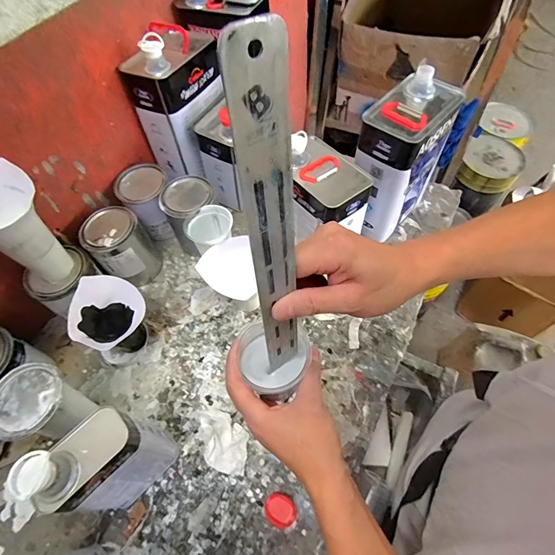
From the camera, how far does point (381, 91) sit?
40.01 inches

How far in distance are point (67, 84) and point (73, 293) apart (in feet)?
1.116

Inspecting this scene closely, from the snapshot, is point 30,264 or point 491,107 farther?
point 491,107

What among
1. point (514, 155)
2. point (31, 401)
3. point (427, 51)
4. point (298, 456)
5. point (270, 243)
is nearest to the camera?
point (270, 243)

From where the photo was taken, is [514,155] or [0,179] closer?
[0,179]

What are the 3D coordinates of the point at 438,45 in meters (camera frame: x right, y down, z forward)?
(0.396, -0.571, 0.866)

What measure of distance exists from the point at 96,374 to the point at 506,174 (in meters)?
1.658

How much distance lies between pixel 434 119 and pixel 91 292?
0.618 meters

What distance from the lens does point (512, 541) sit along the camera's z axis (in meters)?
0.259

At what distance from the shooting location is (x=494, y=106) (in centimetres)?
162.7

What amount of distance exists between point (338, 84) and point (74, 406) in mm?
1077

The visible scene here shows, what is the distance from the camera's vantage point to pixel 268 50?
0.470 ft

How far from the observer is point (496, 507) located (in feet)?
0.959

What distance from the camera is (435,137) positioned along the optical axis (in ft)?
1.906

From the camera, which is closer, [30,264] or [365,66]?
[30,264]

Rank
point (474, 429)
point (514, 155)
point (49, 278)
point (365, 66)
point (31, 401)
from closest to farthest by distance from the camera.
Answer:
point (474, 429) → point (31, 401) → point (49, 278) → point (365, 66) → point (514, 155)

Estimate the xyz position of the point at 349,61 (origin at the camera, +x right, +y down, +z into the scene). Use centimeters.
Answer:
(20.5, -61.5, 99.9)

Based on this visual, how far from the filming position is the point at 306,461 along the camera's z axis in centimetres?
29.8

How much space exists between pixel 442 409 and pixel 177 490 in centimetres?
43.0

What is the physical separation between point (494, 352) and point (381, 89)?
86.6cm

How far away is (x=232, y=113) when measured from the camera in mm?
152

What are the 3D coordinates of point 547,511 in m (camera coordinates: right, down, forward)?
(0.185, 0.161, 0.249)

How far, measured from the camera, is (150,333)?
0.664 metres
